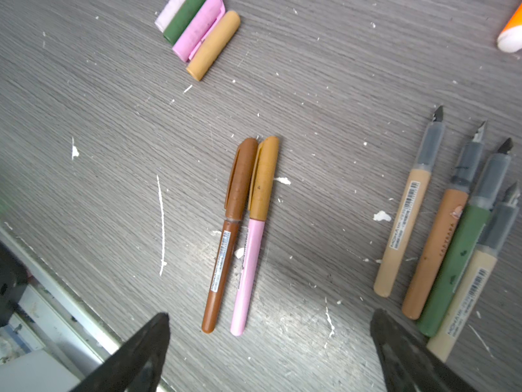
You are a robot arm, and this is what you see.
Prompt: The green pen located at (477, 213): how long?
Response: Roughly 12.6 cm.

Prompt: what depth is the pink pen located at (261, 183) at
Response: Roughly 15.8 cm.

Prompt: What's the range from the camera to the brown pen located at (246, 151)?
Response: Roughly 16.3 cm.

